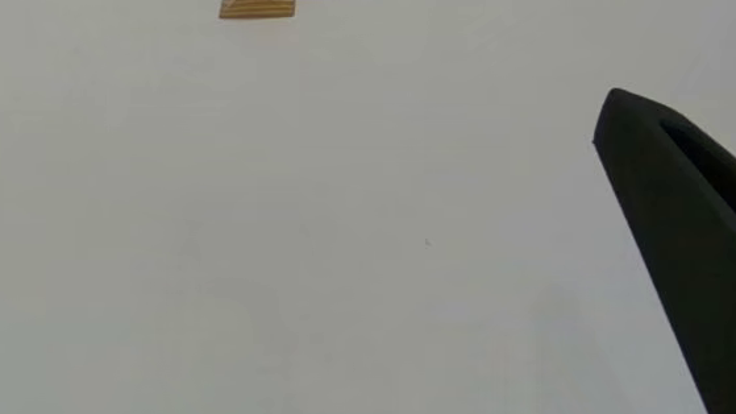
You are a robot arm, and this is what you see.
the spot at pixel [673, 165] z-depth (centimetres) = 11
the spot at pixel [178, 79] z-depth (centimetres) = 48
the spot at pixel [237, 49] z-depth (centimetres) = 51
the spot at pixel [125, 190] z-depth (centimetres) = 42
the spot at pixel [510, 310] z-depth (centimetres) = 37
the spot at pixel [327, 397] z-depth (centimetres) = 34
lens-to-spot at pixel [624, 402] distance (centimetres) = 35
